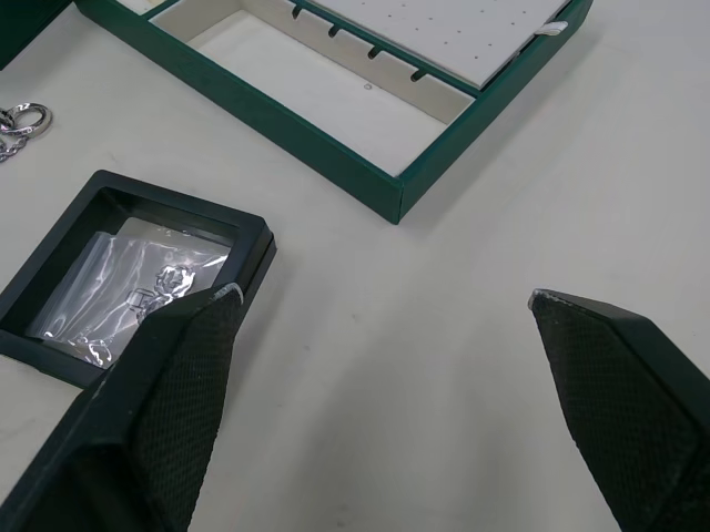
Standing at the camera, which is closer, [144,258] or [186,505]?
[186,505]

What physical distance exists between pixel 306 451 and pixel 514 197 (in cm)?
11.5

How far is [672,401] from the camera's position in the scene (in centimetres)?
6.0

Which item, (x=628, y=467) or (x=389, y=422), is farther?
(x=389, y=422)

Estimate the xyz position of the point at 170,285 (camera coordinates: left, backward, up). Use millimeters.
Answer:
(61, -141, -6)

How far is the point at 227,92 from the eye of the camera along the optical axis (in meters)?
0.18

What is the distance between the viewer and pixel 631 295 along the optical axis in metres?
0.14

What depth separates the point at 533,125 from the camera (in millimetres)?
180

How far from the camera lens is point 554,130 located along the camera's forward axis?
179 millimetres

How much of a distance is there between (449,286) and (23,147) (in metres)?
0.18

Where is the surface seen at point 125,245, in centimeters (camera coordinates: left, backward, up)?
(7.9, -14.9, 0.7)

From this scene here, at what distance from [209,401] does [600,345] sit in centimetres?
7.1

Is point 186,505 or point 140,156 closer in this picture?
point 186,505

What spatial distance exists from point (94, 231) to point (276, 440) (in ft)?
0.32

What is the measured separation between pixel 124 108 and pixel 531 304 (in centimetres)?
18.6

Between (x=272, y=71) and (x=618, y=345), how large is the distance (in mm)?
178

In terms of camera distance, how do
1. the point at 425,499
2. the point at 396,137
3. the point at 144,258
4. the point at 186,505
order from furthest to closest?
the point at 396,137, the point at 144,258, the point at 425,499, the point at 186,505

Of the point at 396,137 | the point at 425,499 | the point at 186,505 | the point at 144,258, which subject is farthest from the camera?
the point at 396,137

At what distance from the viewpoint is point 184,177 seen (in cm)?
17.1

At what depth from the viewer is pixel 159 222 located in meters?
0.16

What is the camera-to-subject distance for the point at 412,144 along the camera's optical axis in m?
0.17

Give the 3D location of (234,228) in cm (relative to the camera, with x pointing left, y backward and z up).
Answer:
(4.0, -14.2, 1.2)

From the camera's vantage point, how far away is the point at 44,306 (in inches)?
5.55
